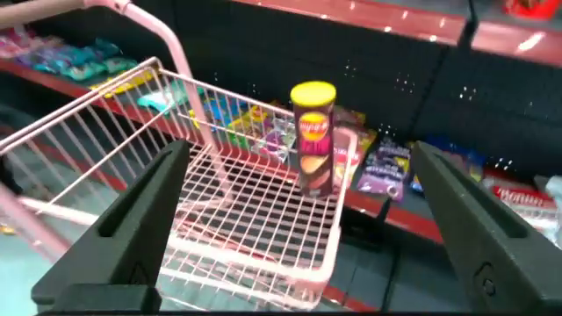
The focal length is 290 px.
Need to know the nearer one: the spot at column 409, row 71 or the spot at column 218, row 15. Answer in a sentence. Of the spot at column 218, row 15 and the spot at column 409, row 71, the one nearer the lens is the spot at column 409, row 71.
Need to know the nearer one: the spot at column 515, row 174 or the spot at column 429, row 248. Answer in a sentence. Of the spot at column 429, row 248 and the spot at column 515, row 174, the one nearer the lens is the spot at column 515, row 174.
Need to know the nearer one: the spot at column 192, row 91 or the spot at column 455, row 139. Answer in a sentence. Of the spot at column 455, row 139 and the spot at column 192, row 91, the one nearer the lens is the spot at column 192, row 91.
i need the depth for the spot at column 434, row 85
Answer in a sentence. The camera depth at the spot at column 434, row 85 is 0.765 m.
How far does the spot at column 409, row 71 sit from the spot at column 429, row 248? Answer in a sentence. The distance from the spot at column 429, row 248 to the spot at column 409, row 71 is 0.642 m.
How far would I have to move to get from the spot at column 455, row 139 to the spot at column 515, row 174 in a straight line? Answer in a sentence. distance from the spot at column 455, row 139 to the spot at column 515, row 174 is roughly 0.180 m
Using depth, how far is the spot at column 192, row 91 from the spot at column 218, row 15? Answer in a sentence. The Euclidean distance from the spot at column 192, row 91 to the spot at column 218, row 15 measures 0.417 m.
